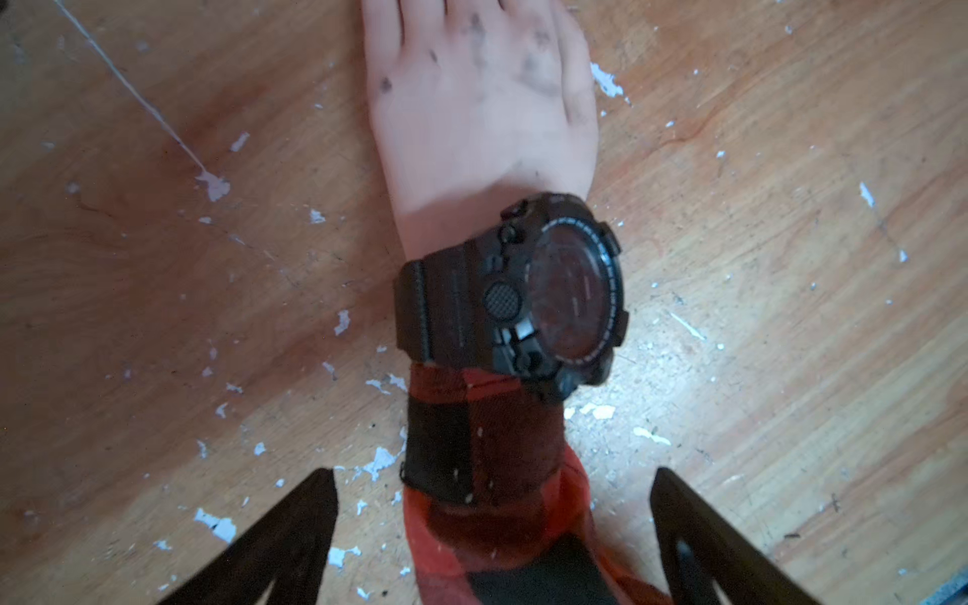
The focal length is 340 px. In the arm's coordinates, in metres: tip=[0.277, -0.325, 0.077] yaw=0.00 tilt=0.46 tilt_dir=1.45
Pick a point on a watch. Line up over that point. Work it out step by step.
Watch: pixel (508, 303)
Where the gripper would land: (489, 475)
Offset right in the image ≈ 0.003 m
Offset up in the image ≈ 0.048 m
Image right, in the arm's axes = (cos(yaw), sin(yaw)) = (cos(0.00), sin(0.00)) = (1.000, 0.000)
Image up, in the arm's axes = (-sin(yaw), cos(yaw)) = (0.000, 1.000)
Move = offset right × image right + offset up × image up = 0.003 × (1.000, 0.000) + 0.048 × (0.000, 1.000) = (0.003, 0.048) m
Goal = tip + move = (0.277, -0.325) + (0.003, 0.048) = (0.280, -0.277) m
Length of the move = √(0.003² + 0.048²) = 0.048 m
Lined up to begin with (within 0.02 m)? 0.048 ≥ 0.02, so no
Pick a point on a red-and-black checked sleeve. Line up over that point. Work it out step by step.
Red-and-black checked sleeve: pixel (495, 494)
Where the gripper would land: (489, 475)
Offset right in the image ≈ 0.001 m
Offset up in the image ≈ -0.005 m
Image right, in the arm's axes = (cos(yaw), sin(yaw)) = (cos(0.00), sin(0.00)) = (1.000, 0.000)
Image up, in the arm's axes = (-sin(yaw), cos(yaw)) = (0.000, 1.000)
Move = offset right × image right + offset up × image up = 0.001 × (1.000, 0.000) + (-0.005) × (0.000, 1.000) = (0.001, -0.005) m
Goal = tip + move = (0.277, -0.325) + (0.001, -0.005) = (0.278, -0.330) m
Length of the move = √(0.001² + (-0.005)²) = 0.005 m
Lined up to begin with (within 0.02 m)? 0.005 < 0.02, so yes
